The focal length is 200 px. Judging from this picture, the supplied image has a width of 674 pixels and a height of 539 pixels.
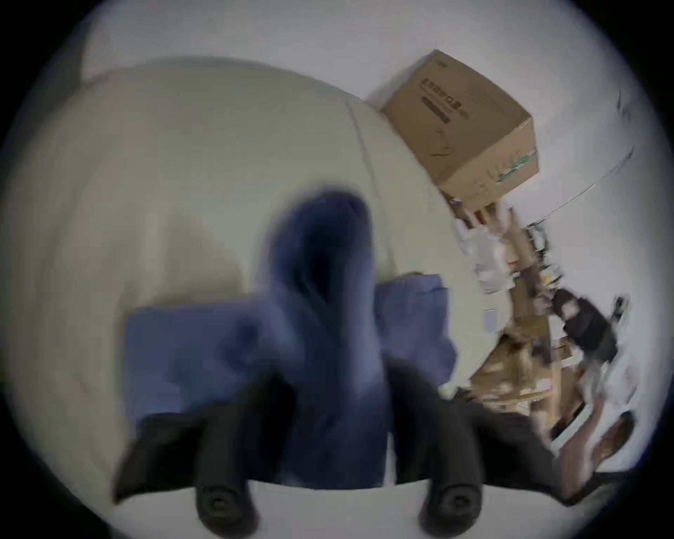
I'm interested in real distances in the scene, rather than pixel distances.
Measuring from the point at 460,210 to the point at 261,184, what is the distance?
2.968 ft

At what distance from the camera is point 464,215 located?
804 mm

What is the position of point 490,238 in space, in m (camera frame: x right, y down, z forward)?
(0.635, -0.134, 0.667)

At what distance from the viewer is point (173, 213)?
0.476 feet

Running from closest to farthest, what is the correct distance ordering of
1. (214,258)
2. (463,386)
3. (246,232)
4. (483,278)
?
1. (214,258)
2. (246,232)
3. (463,386)
4. (483,278)

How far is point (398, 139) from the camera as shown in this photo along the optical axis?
2.178ft

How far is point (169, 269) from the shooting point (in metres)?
0.13

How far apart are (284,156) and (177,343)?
0.27 metres

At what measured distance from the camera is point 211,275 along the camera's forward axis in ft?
0.50

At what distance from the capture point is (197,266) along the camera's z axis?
147mm

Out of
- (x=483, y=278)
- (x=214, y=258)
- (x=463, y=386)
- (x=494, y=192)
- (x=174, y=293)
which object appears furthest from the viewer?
(x=494, y=192)

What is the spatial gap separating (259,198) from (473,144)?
29.11 inches

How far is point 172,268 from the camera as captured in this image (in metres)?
0.13

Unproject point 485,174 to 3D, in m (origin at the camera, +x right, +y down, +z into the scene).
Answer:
(0.595, -0.387, 0.596)

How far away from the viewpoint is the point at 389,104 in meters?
0.77

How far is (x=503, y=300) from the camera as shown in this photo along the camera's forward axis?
0.79 meters

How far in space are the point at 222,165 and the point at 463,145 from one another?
2.498 ft

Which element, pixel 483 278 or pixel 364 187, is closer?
pixel 364 187

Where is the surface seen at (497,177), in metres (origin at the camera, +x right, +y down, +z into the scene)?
(0.690, -0.403, 0.615)

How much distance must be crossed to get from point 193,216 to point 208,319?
0.10m

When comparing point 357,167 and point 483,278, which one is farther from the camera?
point 483,278

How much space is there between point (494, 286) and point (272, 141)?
0.81m

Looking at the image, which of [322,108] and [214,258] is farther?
[322,108]
